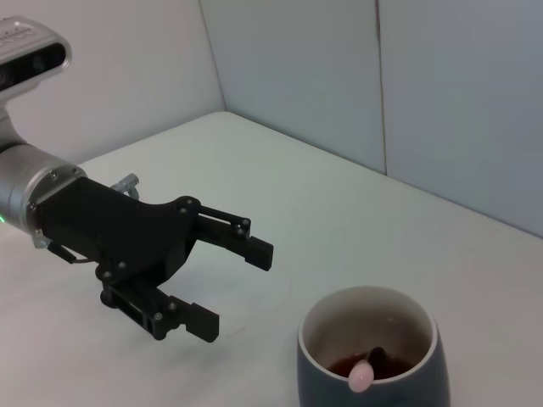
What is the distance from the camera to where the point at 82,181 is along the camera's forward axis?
352 millimetres

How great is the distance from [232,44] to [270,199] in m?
0.302

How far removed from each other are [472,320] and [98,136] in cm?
64.4

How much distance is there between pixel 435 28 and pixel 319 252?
241 millimetres

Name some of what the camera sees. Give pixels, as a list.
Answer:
- cup [373, 373]

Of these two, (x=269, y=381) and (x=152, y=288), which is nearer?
(x=152, y=288)

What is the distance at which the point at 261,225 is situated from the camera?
0.585m

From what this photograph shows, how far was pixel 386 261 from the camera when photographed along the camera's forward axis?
0.497 m

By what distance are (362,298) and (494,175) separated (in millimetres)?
244

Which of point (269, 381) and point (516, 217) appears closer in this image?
point (269, 381)

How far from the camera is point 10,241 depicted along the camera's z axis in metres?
0.644

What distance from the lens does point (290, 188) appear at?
0.648 m

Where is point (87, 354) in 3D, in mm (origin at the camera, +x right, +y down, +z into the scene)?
(-166, 132, 454)

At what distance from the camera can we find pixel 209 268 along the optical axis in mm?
532

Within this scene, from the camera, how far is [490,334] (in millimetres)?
404

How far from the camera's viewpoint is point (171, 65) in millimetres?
855

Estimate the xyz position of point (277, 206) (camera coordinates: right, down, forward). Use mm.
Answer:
(0, 2, 617)

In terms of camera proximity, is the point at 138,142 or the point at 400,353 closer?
the point at 400,353
